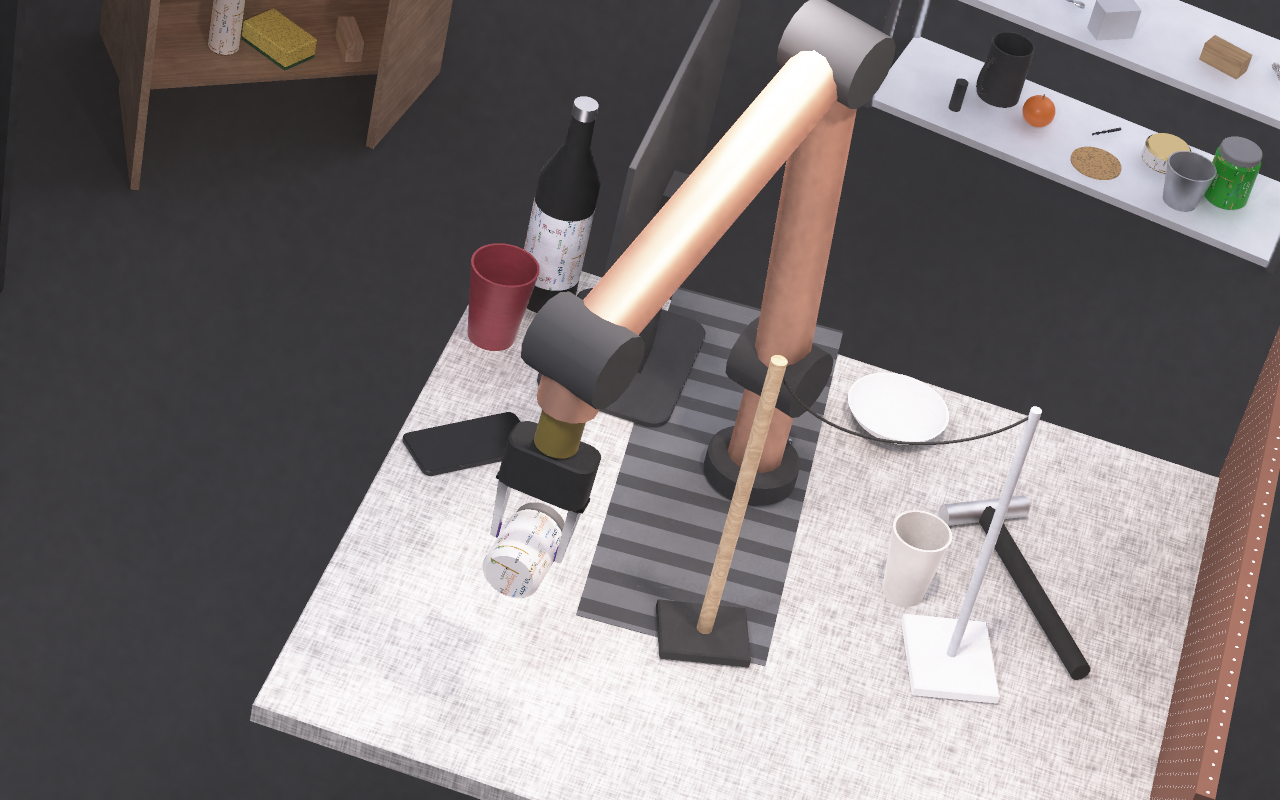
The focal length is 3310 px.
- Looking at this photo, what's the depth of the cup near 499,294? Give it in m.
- That's 4.01 metres.
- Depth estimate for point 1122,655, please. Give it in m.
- Roughly 3.88 metres.
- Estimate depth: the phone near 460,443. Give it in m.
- I'd estimate 3.93 metres.
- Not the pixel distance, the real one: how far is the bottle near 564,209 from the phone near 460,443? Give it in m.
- 0.33 metres
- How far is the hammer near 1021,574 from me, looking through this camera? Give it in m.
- The hammer near 1021,574 sits about 3.92 metres away.
